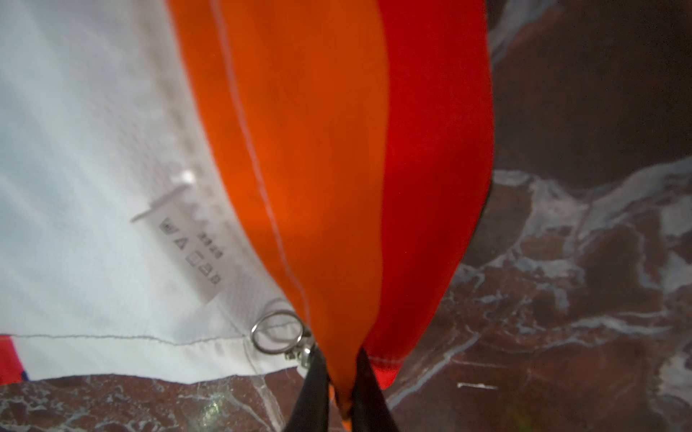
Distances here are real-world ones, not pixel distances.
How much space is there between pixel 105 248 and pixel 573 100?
6.14 inches

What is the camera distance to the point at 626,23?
6.2 cm

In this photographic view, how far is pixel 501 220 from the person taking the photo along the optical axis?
0.08 meters

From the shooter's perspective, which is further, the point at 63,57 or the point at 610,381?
the point at 610,381

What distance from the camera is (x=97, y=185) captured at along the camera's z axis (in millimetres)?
76

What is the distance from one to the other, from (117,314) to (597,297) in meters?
0.19

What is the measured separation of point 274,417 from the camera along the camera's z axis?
12.5 cm

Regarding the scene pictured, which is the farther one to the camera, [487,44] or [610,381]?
[610,381]

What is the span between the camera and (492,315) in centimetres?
9.5

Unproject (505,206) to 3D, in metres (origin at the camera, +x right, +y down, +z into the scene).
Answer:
(0.056, -0.004, 0.080)

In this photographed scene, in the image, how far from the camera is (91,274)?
9.2 cm

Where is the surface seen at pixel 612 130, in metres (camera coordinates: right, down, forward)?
(0.080, -0.024, 0.070)

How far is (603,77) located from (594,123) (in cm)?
1.1

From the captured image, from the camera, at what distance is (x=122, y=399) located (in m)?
0.13

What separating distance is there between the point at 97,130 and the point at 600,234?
6.26 inches

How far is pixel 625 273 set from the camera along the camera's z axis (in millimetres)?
85

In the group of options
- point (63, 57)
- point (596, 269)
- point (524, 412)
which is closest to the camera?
point (63, 57)
